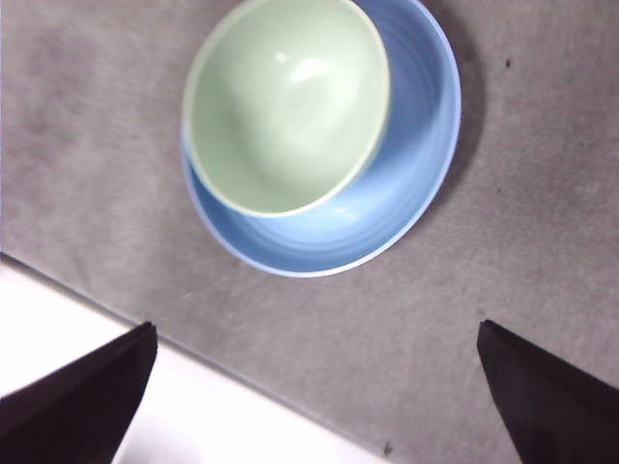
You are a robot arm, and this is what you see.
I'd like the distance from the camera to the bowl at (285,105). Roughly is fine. Roughly 0.32 m from the viewpoint.
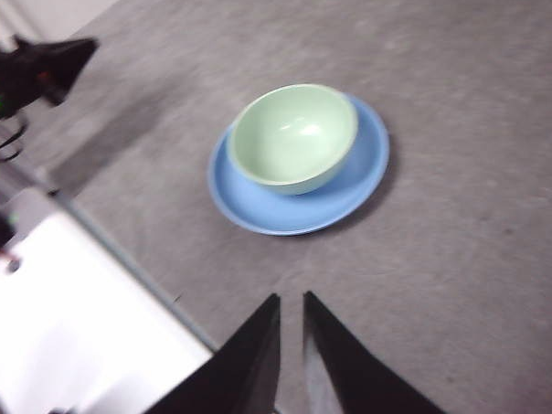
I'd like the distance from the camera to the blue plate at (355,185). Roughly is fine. Roughly 0.44 m from the viewpoint.
